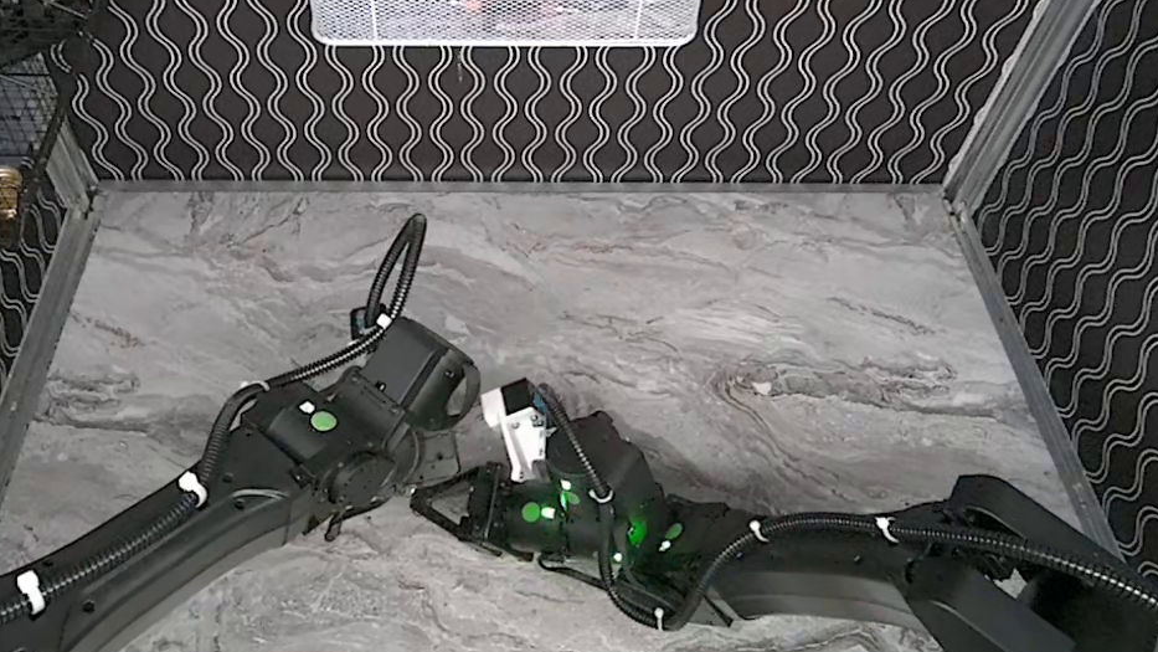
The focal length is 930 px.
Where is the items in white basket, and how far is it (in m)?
(498, 14), 0.908 m
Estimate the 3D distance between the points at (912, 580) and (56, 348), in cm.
92.8
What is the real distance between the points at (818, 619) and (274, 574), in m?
0.526
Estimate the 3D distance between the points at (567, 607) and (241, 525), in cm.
46.3
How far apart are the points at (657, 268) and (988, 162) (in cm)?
46.1
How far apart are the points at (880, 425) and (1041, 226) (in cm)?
32.6
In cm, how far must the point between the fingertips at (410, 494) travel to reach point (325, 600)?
16.0
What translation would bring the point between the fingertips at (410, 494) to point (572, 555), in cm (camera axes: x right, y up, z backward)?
13.3, -2.6, 9.3
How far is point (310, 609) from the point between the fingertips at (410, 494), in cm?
17.2
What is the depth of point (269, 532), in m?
0.533
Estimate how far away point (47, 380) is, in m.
1.046
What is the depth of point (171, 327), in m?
1.089
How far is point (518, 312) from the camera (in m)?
1.099
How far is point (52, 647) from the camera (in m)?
0.433
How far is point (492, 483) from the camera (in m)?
0.732
